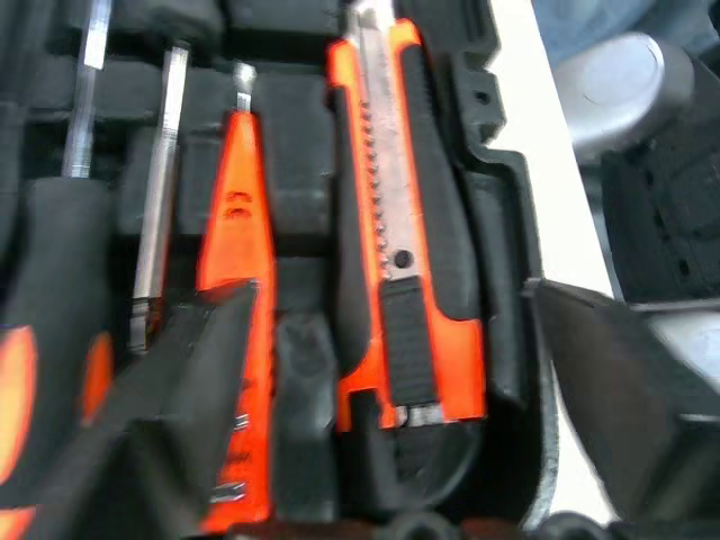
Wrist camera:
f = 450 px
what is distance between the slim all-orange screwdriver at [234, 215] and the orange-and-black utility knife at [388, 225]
4.0 cm
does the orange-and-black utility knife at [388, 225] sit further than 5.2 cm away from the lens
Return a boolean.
true
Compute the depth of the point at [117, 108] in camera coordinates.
11.6 cm
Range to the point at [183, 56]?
12.6 cm
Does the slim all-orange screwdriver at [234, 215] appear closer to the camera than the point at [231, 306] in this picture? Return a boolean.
false
